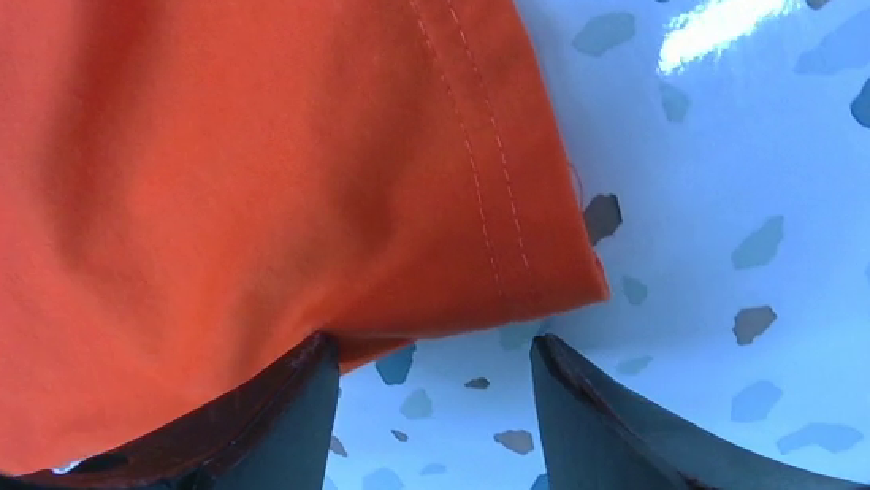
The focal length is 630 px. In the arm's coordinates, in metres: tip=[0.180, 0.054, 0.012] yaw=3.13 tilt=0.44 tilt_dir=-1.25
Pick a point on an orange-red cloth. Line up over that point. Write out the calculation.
Orange-red cloth: at (233, 121)
Going straight down, the gripper lands at: (434, 344)
Error right in the picture ≈ -0.043 m
Error up in the picture ≈ 0.054 m
Picture right, in the arm's axes = (cos(yaw), sin(yaw)) = (cos(3.13), sin(3.13)) = (-1.000, 0.012)
Picture up, in the arm's axes = (-sin(yaw), cos(yaw)) = (-0.012, -1.000)
Move = error right * picture right + error up * picture up = -0.043 * (-1.000, 0.012) + 0.054 * (-0.012, -1.000) = (0.042, -0.055) m
Goal = tip + move = (0.180, 0.054) + (0.042, -0.055) = (0.222, -0.001) m
Length of the move = sqrt(0.042^2 + (-0.055)^2) = 0.069 m
Already lined up (within 0.02 m)? 0.069 >= 0.02, so no
